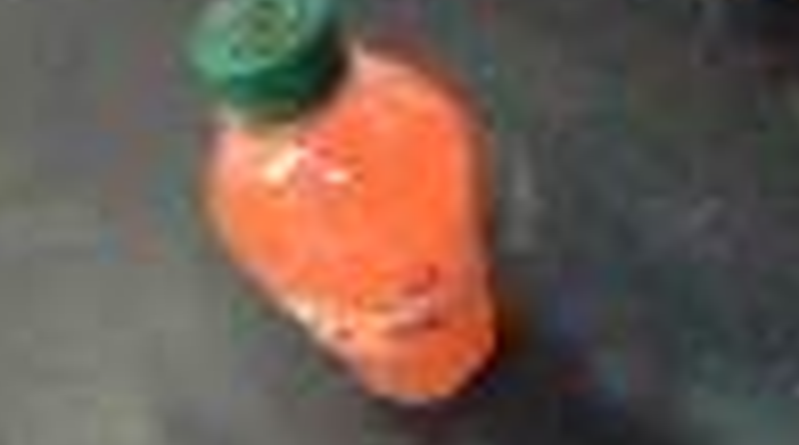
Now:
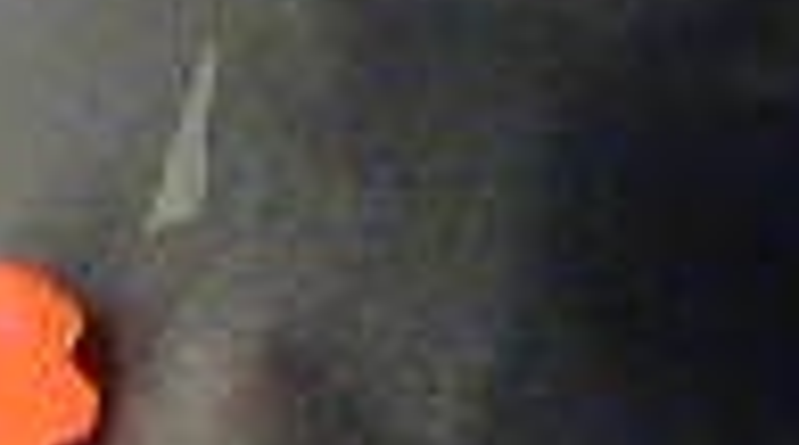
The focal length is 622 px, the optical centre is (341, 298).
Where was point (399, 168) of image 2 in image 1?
[648, 246]
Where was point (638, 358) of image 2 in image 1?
[747, 334]
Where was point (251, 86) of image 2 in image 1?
[555, 180]
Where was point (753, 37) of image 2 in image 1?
[790, 223]
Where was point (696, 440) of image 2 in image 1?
[767, 363]
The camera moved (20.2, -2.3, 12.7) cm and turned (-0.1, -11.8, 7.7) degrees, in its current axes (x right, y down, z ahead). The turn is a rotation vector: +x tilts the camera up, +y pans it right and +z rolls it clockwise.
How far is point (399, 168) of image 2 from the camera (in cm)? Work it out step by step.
Match in image 1: (648, 246)
Lens distortion: too large to triangulate
Depth ≈ 14.1 cm
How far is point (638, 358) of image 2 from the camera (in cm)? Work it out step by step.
Match in image 1: (747, 334)
Lens distortion: too large to triangulate
Depth ≈ 10.0 cm
